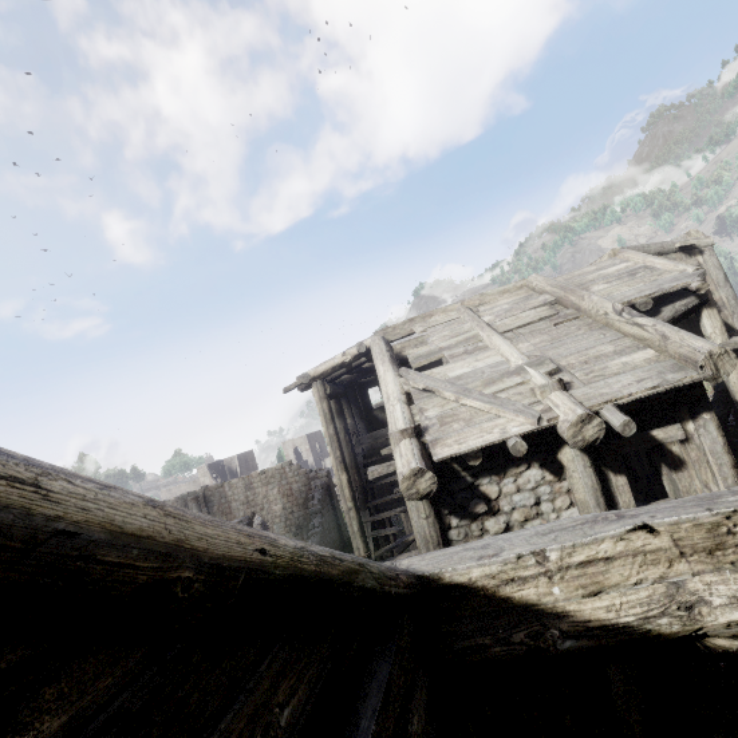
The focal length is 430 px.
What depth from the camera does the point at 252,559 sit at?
4.96ft

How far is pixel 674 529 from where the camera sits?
9.53 feet

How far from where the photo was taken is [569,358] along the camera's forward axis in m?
8.03

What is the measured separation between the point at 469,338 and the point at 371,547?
719 cm

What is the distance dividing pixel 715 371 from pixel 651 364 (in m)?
0.80

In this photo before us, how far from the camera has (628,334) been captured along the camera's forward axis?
26.1ft

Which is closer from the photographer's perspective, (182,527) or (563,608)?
(182,527)

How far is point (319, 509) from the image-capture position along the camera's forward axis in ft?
93.6

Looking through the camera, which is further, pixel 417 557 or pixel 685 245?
pixel 685 245

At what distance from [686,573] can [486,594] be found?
130 centimetres

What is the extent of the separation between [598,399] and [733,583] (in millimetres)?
4050

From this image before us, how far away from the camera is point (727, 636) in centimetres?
293

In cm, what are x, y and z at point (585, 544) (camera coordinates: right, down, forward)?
(150, 121, 301)

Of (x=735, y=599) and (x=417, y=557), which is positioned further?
(x=417, y=557)

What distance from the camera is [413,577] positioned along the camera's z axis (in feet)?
10.4

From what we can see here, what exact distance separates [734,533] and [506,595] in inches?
59.6

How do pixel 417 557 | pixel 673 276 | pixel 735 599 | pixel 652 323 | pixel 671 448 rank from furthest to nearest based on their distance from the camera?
pixel 673 276, pixel 652 323, pixel 671 448, pixel 417 557, pixel 735 599

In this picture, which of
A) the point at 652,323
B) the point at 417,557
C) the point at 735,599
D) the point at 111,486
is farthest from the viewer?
the point at 652,323

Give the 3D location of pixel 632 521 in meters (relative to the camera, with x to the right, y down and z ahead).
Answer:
(1.81, 1.05, 2.99)

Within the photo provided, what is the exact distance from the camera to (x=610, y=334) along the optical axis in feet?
27.2

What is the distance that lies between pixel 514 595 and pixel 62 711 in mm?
2924

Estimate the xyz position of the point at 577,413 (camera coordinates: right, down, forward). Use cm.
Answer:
(301, 64, 627)

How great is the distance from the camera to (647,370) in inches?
271
